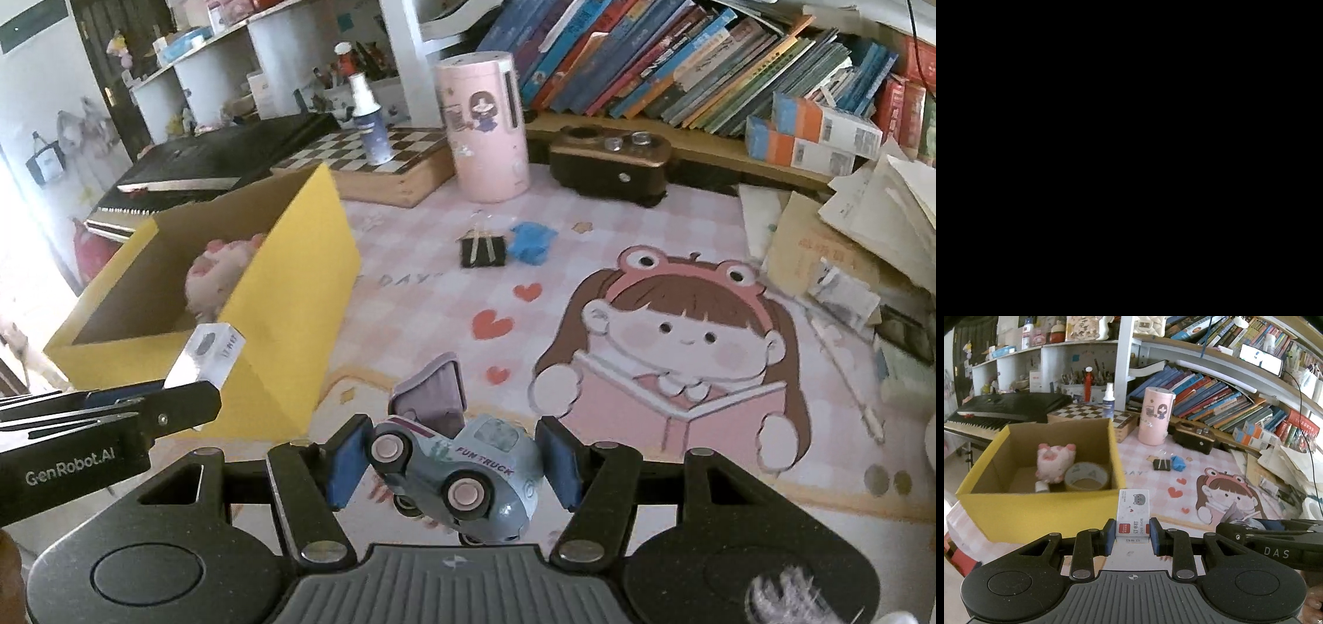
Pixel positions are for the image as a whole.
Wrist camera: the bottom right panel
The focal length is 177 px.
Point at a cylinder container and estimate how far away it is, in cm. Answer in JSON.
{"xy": [1156, 416], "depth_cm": 45.7}
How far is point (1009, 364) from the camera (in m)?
0.696
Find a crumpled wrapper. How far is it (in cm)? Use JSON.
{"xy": [1177, 463], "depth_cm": 42.4}
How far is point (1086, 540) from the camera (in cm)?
8.6
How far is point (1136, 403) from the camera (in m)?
0.607
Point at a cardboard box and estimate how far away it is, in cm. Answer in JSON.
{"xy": [1039, 505], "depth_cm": 18.1}
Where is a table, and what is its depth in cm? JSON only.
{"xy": [1157, 486], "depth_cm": 38.2}
